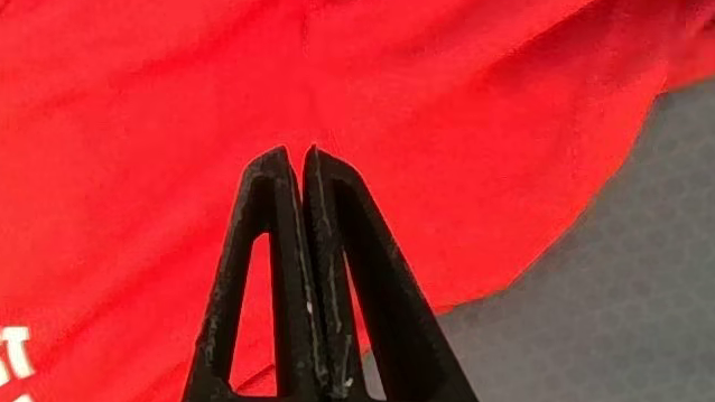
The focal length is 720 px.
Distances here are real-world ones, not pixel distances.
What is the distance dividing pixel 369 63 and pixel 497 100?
44 millimetres

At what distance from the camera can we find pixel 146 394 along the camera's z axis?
282 mm

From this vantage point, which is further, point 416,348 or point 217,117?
point 217,117

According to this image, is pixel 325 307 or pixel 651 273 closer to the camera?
pixel 325 307

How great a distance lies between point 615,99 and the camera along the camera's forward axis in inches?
9.39

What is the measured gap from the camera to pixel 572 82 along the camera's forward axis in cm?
24.6

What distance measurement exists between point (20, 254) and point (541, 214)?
0.20m

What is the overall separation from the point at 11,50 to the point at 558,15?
0.653 ft

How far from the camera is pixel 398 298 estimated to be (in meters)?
0.10

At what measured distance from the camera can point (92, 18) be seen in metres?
0.26

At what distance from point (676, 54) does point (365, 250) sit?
0.17 metres

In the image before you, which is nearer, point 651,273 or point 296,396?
point 296,396

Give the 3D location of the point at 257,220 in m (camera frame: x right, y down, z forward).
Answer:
(-0.016, 0.003, 0.112)

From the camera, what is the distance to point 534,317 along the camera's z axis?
0.27m

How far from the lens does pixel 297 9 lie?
0.837 ft

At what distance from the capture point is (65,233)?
0.905 feet

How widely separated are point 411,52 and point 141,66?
9.9cm

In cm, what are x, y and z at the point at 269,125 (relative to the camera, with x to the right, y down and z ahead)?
(-3.3, -2.7, 26.1)

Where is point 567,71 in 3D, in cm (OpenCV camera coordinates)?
(6.6, -4.3, 24.7)

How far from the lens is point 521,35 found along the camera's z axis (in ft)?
0.79

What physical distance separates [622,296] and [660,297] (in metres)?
0.01
